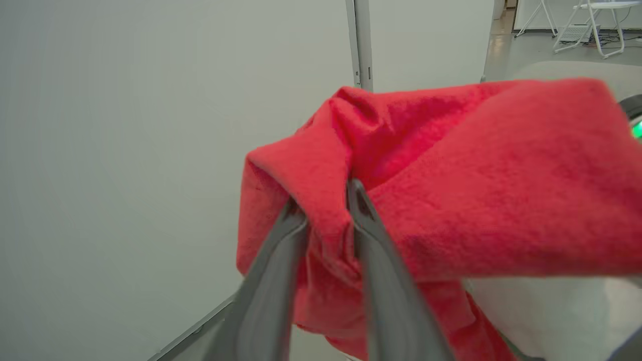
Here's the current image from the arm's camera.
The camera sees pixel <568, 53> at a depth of 2332mm.
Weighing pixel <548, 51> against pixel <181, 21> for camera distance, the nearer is pixel <181, 21>.
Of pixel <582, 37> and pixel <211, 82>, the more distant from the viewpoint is pixel <582, 37>.
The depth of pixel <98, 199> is 385mm.
